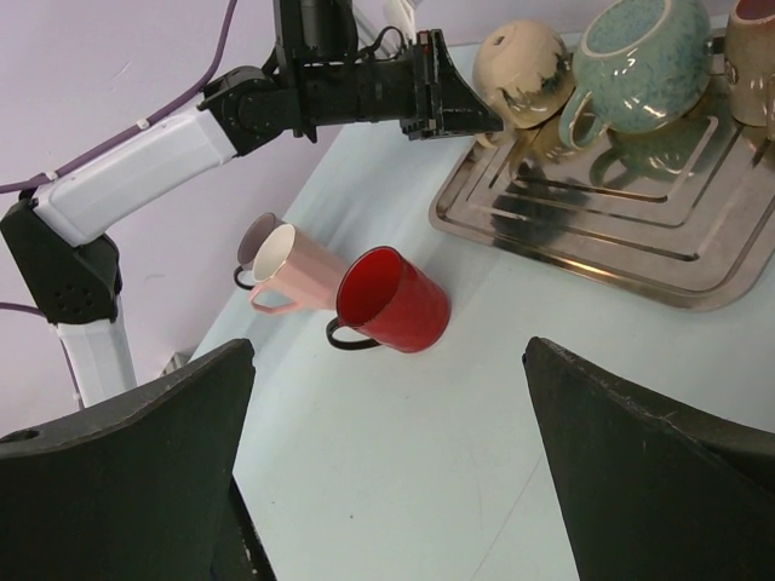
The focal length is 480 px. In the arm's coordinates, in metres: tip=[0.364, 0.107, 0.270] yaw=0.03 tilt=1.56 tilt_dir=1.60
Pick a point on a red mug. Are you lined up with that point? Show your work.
Red mug: at (383, 275)
Where the gripper would land if lowered vertically: (640, 507)
Error right in the image ≈ -0.169 m
Error up in the image ≈ 0.248 m
Image right, in the arm's axes = (cos(yaw), sin(yaw)) = (cos(0.03), sin(0.03)) = (1.000, 0.030)
Image up, in the arm's axes = (-sin(yaw), cos(yaw)) = (-0.030, 1.000)
Move = error right · image right + error up · image up = -0.169 · (1.000, 0.030) + 0.248 · (-0.030, 1.000) = (-0.176, 0.243) m
New position = tip + move = (0.364, 0.107) + (-0.176, 0.243) = (0.188, 0.350) m
Distance to move = √((-0.176)² + 0.243²) = 0.300 m
Lined up (within 0.02 m)? 0.300 ≥ 0.02, so no
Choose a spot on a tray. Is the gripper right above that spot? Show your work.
Tray: at (660, 214)
Where the gripper would land if lowered vertically: (640, 507)
Error right in the image ≈ 0.085 m
Error up in the image ≈ 0.209 m
Image right, in the arm's axes = (cos(yaw), sin(yaw)) = (cos(0.03), sin(0.03)) = (1.000, 0.030)
Image up, in the arm's axes = (-sin(yaw), cos(yaw)) = (-0.030, 1.000)
Move = error right · image right + error up · image up = 0.085 · (1.000, 0.030) + 0.209 · (-0.030, 1.000) = (0.079, 0.212) m
New position = tip + move = (0.364, 0.107) + (0.079, 0.212) = (0.443, 0.319) m
Distance to move = √(0.079² + 0.212²) = 0.226 m
Lined up (within 0.02 m)? 0.226 ≥ 0.02, so no
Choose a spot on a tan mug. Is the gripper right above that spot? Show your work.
Tan mug: at (748, 45)
Where the gripper would land if lowered vertically: (640, 507)
Error right in the image ≈ 0.178 m
Error up in the image ≈ 0.249 m
Image right, in the arm's axes = (cos(yaw), sin(yaw)) = (cos(0.03), sin(0.03)) = (1.000, 0.030)
Image up, in the arm's axes = (-sin(yaw), cos(yaw)) = (-0.030, 1.000)
Move = error right · image right + error up · image up = 0.178 · (1.000, 0.030) + 0.249 · (-0.030, 1.000) = (0.171, 0.254) m
New position = tip + move = (0.364, 0.107) + (0.171, 0.254) = (0.535, 0.361) m
Distance to move = √(0.171² + 0.254²) = 0.306 m
Lined up (within 0.02 m)? 0.306 ≥ 0.02, so no
